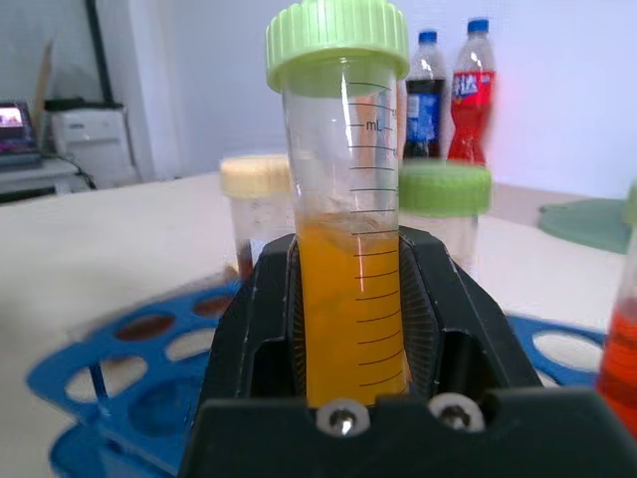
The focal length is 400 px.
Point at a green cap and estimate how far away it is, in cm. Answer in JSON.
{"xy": [313, 30], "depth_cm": 7.4}
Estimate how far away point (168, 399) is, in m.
0.137
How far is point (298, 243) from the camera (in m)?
0.094
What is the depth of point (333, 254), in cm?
8.7
